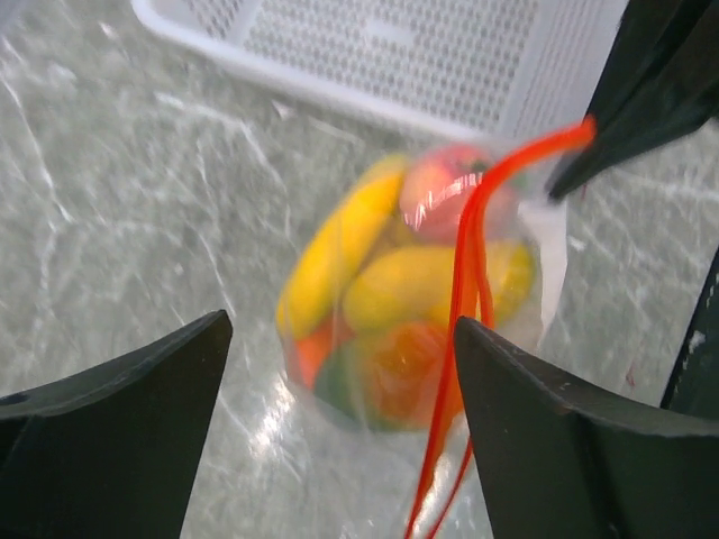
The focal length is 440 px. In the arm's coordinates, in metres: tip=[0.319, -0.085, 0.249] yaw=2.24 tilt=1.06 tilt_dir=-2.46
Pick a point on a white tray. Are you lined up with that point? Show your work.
White tray: pixel (447, 67)
Spot straight below the gripper: (354, 337)
Offset right in the picture ≈ 0.084 m
Offset up in the picture ≈ 0.263 m
Picture right, in the arm's axes = (cos(yaw), sin(yaw)) = (cos(2.24), sin(2.24)) = (-0.620, 0.784)
Picture up, in the arm's axes = (-sin(yaw), cos(yaw)) = (-0.784, -0.620)
Move = offset right × picture right + offset up × picture up = 0.084 × (-0.620, 0.784) + 0.263 × (-0.784, -0.620) = (-0.258, -0.097) m
Goal = tip + move = (0.319, -0.085) + (-0.258, -0.097) = (0.061, -0.182) m
Length of the move = √((-0.258)² + (-0.097)²) = 0.276 m
Lined up (within 0.02 m)? 0.276 ≥ 0.02, so no
